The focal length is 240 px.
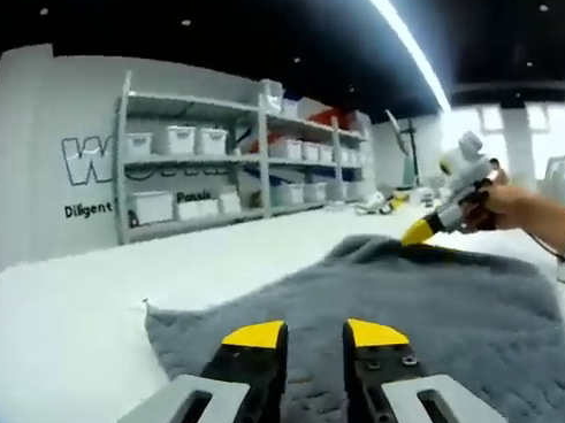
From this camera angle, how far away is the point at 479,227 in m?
0.290

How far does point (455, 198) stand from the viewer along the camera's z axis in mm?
288

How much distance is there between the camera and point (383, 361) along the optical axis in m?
0.072

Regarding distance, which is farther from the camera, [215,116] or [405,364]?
[215,116]

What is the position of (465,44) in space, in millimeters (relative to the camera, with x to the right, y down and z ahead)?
(2758, -2693, 2316)

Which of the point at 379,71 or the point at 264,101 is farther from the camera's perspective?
the point at 379,71

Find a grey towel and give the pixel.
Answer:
[462, 301]

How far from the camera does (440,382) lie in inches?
2.14

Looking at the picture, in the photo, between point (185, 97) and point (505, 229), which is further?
point (185, 97)

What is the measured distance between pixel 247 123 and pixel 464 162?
337.8 cm

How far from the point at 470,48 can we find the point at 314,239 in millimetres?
4320

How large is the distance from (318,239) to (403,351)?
1.897ft

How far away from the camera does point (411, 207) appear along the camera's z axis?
121.2 cm

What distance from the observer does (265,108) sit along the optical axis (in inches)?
116.45

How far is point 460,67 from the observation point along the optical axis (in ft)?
9.879

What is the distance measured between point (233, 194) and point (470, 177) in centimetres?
293.5

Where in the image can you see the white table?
(47, 336)

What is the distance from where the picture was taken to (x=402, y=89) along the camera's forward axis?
4.180 meters

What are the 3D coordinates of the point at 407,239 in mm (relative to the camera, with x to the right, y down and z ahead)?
(185, 42, 327)
